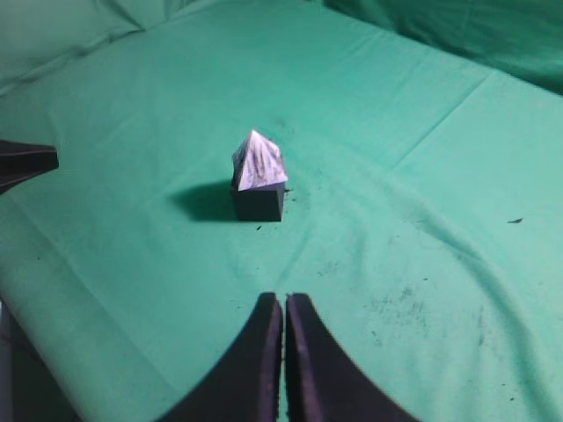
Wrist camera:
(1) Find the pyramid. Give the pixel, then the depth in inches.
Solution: (257, 162), 20 inches
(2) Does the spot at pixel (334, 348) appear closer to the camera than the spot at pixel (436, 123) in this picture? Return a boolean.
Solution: true
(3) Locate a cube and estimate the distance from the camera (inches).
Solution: (257, 202), 20 inches
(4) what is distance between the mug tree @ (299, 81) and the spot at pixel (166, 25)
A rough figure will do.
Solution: I don't see any mug tree in this image.
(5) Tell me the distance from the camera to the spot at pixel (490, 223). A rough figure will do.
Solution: Looks like 21 inches.
